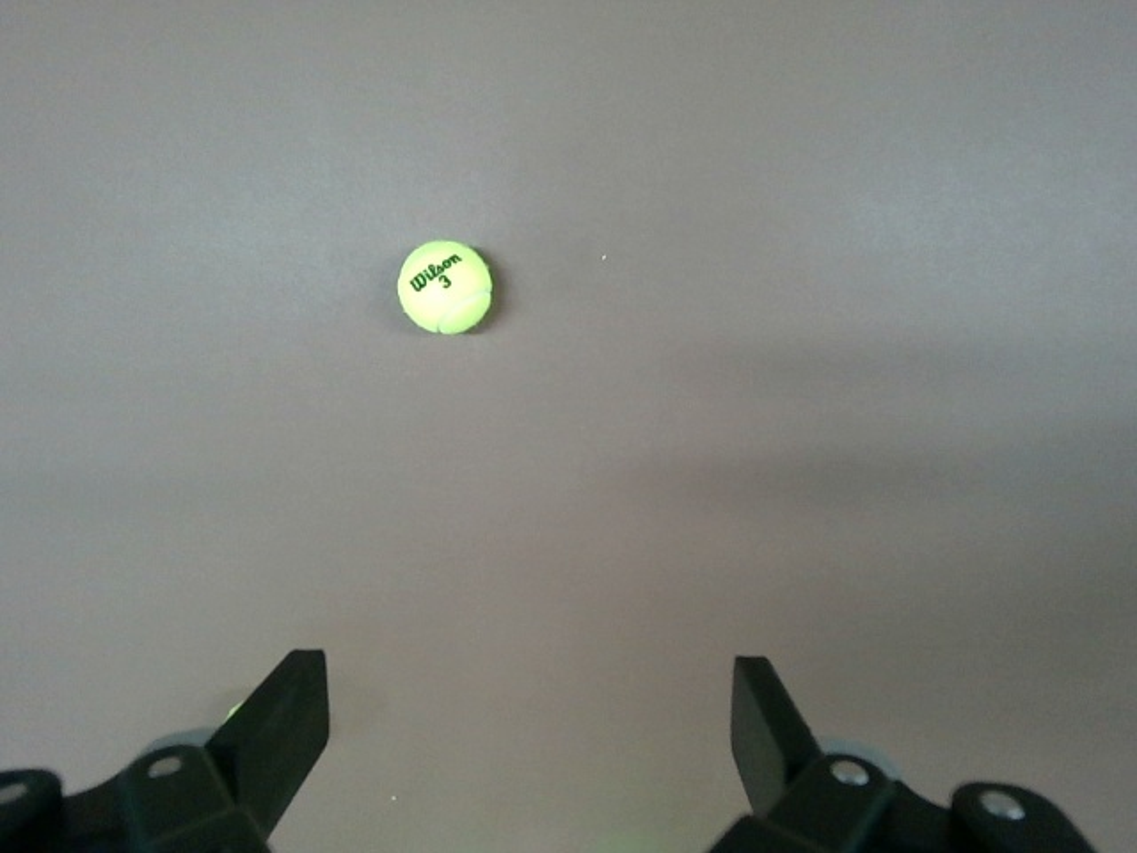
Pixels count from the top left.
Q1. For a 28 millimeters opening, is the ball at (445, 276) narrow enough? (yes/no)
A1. no

